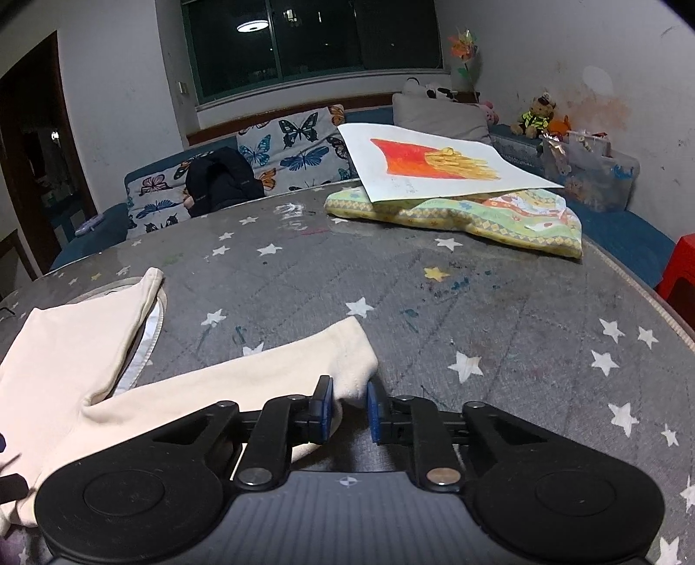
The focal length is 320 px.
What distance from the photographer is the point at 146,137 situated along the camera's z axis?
151.9 centimetres

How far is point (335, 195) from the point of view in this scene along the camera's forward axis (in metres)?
0.388

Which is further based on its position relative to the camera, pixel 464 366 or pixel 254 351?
pixel 254 351

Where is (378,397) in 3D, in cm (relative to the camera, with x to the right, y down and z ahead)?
(1.0, 3.2, 10.9)

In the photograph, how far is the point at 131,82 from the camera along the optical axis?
1.269 metres

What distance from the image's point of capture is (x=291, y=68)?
6.511 ft

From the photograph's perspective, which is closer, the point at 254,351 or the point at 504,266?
the point at 254,351

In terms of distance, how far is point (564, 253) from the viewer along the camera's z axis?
25.9cm

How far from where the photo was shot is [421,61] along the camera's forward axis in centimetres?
206.3

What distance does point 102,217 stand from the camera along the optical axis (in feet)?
4.236

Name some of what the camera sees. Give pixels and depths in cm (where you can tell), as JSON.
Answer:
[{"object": "patterned cushion", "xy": [478, 213], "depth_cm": 30.2}, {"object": "black bag", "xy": [222, 178], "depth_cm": 128.8}, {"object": "red stool", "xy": [678, 265]}, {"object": "butterfly-print sofa", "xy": [282, 148], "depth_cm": 152.7}]

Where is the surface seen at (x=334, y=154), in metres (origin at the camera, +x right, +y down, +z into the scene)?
(-0.081, -0.792, 1.552)

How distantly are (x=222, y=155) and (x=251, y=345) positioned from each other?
1.348 m

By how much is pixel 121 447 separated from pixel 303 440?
53mm

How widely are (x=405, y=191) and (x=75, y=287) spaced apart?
0.525 m

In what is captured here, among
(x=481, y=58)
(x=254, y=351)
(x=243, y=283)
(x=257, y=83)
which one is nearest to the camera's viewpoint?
(x=254, y=351)

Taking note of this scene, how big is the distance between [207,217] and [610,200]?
137.6cm

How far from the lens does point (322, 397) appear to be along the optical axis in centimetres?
10.7
